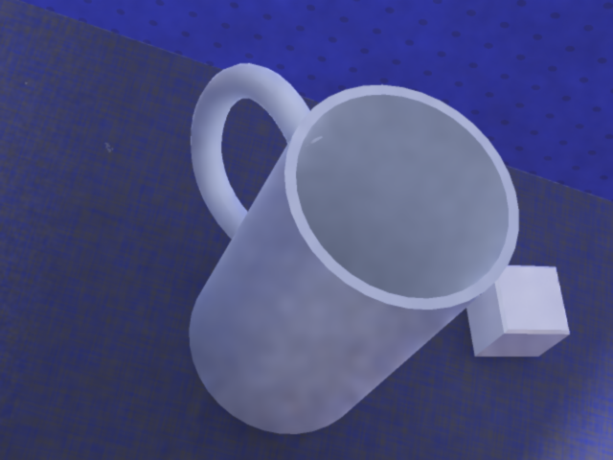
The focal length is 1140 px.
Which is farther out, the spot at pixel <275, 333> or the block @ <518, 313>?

the block @ <518, 313>

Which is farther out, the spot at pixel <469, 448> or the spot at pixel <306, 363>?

the spot at pixel <469, 448>

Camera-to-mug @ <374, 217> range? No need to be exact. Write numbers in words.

thirty-seven centimetres

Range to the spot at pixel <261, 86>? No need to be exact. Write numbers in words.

thirty-two centimetres

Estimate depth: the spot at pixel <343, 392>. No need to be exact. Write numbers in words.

thirty-four centimetres

